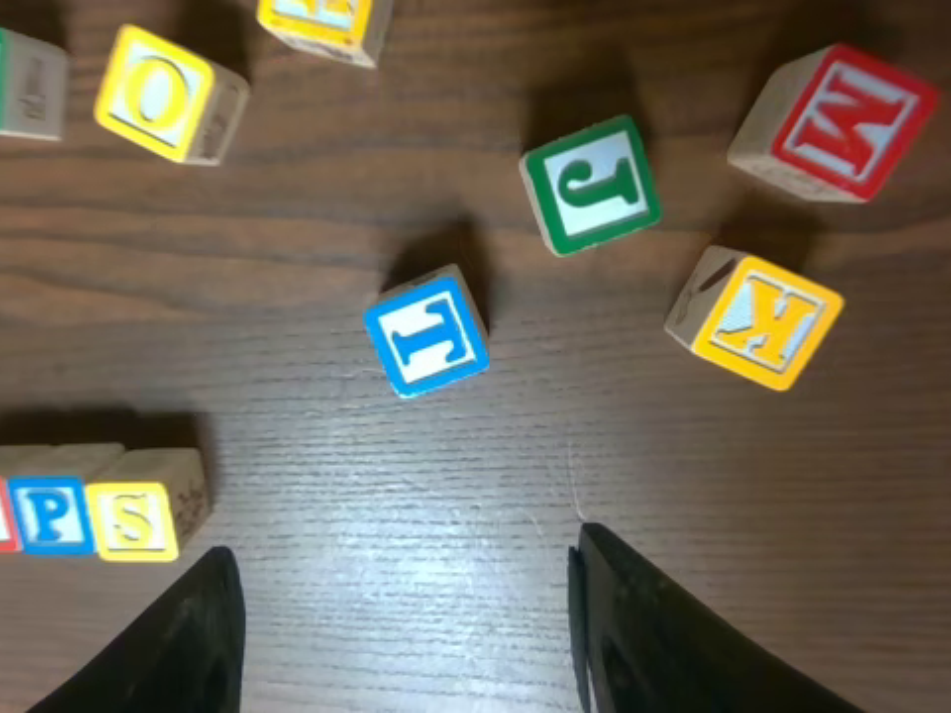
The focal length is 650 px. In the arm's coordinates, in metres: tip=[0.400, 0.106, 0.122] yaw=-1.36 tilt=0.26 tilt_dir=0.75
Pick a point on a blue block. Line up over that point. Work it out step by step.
Blue block: at (422, 319)
Spot straight below the gripper: (436, 400)
Gap right in the image ≈ -0.004 m
Gap up in the image ≈ 0.025 m
Image right, in the arm's axes = (cos(yaw), sin(yaw)) = (cos(-1.36), sin(-1.36)) = (0.209, -0.978)
Image up, in the arm's axes = (-sin(yaw), cos(yaw)) = (0.978, 0.209)
Move = gap right × image right + gap up × image up = -0.004 × (0.209, -0.978) + 0.025 × (0.978, 0.209) = (0.024, 0.009) m
Goal = tip + move = (0.400, 0.106) + (0.024, 0.009) = (0.424, 0.115) m
Distance to move = √(0.024² + 0.009²) = 0.026 m
Lined up already (within 0.02 m)? 0.026 ≥ 0.02, so no
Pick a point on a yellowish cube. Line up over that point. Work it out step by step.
Yellowish cube: at (171, 100)
Spot straight below the gripper: (436, 400)
Gap right in the image ≈ -0.077 m
Gap up in the image ≈ 0.088 m
Image right, in the arm's axes = (cos(yaw), sin(yaw)) = (cos(-1.36), sin(-1.36)) = (0.209, -0.978)
Image up, in the arm's axes = (-sin(yaw), cos(yaw)) = (0.978, 0.209)
Move = gap right × image right + gap up × image up = -0.077 × (0.209, -0.978) + 0.088 × (0.978, 0.209) = (0.070, 0.094) m
Goal = tip + move = (0.400, 0.106) + (0.070, 0.094) = (0.470, 0.200) m
Distance to move = √(0.070² + 0.094²) = 0.117 m
Lined up already (within 0.02 m)? 0.117 ≥ 0.02, so no
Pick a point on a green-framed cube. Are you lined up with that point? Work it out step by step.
Green-framed cube: at (585, 175)
Spot straight below the gripper: (436, 400)
Gap right in the image ≈ 0.040 m
Gap up in the image ≈ 0.066 m
Image right, in the arm's axes = (cos(yaw), sin(yaw)) = (cos(-1.36), sin(-1.36)) = (0.209, -0.978)
Image up, in the arm's axes = (-sin(yaw), cos(yaw)) = (0.978, 0.209)
Move = gap right × image right + gap up × image up = 0.040 × (0.209, -0.978) + 0.066 × (0.978, 0.209) = (0.073, -0.025) m
Goal = tip + move = (0.400, 0.106) + (0.073, -0.025) = (0.473, 0.081) m
Distance to move = √(0.073² + (-0.025)²) = 0.077 m
Lined up (within 0.02 m)? 0.077 ≥ 0.02, so no
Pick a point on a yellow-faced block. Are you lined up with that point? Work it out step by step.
Yellow-faced block: at (753, 315)
Spot straight below the gripper: (436, 400)
Gap right in the image ≈ 0.088 m
Gap up in the image ≈ 0.028 m
Image right, in the arm's axes = (cos(yaw), sin(yaw)) = (cos(-1.36), sin(-1.36)) = (0.209, -0.978)
Image up, in the arm's axes = (-sin(yaw), cos(yaw)) = (0.978, 0.209)
Move = gap right × image right + gap up × image up = 0.088 × (0.209, -0.978) + 0.028 × (0.978, 0.209) = (0.046, -0.080) m
Goal = tip + move = (0.400, 0.106) + (0.046, -0.080) = (0.446, 0.026) m
Distance to move = √(0.046² + (-0.080)²) = 0.092 m
Lined up (within 0.02 m)? 0.092 ≥ 0.02, so no
